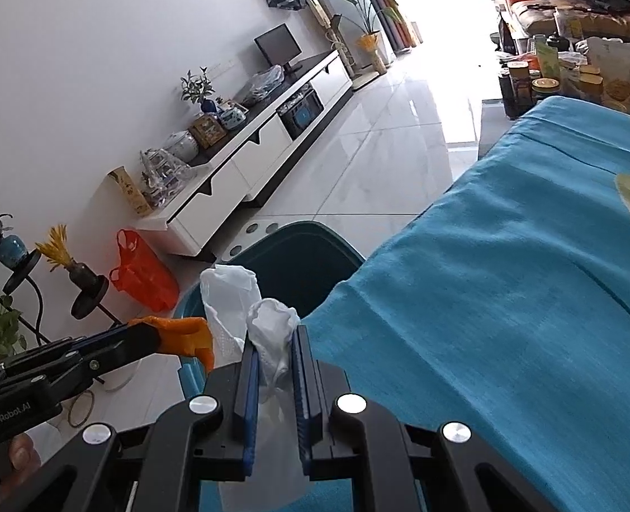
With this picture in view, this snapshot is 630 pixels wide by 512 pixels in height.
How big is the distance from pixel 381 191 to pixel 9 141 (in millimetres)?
1816

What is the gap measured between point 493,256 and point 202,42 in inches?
91.93

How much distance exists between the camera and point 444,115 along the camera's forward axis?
1.831 m

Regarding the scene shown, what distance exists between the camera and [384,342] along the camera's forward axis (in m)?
0.172

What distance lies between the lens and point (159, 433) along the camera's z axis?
0.209 feet

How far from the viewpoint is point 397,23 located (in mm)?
2782

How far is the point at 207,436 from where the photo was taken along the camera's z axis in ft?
0.226

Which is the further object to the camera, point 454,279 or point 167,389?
point 167,389

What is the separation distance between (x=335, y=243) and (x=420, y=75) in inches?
106.02

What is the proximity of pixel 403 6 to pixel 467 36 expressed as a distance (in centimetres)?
71.6

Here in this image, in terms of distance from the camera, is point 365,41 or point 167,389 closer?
point 167,389

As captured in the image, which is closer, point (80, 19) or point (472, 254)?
point (472, 254)

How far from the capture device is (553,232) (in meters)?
0.168

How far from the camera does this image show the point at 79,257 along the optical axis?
1.408 meters

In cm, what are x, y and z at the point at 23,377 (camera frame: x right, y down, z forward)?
(-13.4, 5.8, 11.0)

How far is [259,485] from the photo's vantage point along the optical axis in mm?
93

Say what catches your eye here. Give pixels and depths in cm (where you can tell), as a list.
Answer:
- crumpled white tissue (240, 311)
- bin (298, 249): 38.8 cm

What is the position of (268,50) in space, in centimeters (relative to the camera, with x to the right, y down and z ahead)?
(-30.8, -153.2, 221.1)
